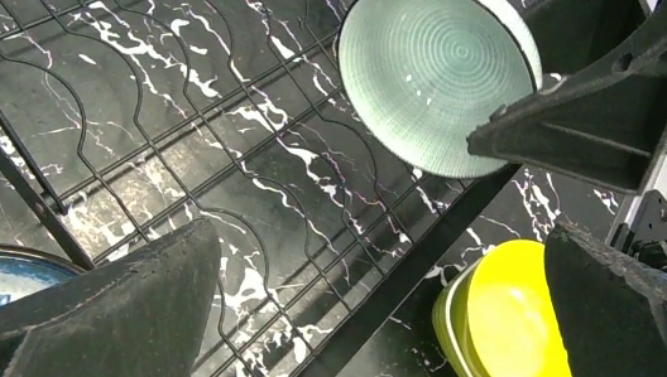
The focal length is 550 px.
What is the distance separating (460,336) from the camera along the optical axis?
0.355 meters

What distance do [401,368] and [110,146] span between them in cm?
24.4

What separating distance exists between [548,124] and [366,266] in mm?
201

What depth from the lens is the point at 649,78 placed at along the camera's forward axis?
199 mm

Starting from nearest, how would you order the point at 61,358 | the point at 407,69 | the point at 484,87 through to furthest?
the point at 61,358
the point at 484,87
the point at 407,69

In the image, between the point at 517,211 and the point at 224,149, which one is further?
the point at 517,211

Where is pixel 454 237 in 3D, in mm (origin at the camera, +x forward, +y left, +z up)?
(440, -99, -40)

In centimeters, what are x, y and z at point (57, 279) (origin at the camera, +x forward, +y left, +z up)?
(22.0, 10.4, -3.4)

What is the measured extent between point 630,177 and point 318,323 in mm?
223

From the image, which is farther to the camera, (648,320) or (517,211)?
(517,211)

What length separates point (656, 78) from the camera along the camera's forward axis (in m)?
0.197

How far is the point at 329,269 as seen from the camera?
38.2 cm

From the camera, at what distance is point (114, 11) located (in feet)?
1.182

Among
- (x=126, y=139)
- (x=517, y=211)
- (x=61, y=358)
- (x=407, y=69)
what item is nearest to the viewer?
(x=61, y=358)

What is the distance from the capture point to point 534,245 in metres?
0.384

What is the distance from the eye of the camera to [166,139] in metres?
0.357

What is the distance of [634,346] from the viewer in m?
0.092

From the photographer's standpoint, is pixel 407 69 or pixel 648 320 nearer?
pixel 648 320

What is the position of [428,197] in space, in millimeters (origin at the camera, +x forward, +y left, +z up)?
(438, -78, -7)

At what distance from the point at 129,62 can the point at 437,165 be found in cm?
20.7

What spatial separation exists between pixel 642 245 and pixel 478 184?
208 millimetres

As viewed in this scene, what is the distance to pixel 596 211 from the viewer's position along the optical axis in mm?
531

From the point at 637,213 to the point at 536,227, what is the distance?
0.159 m
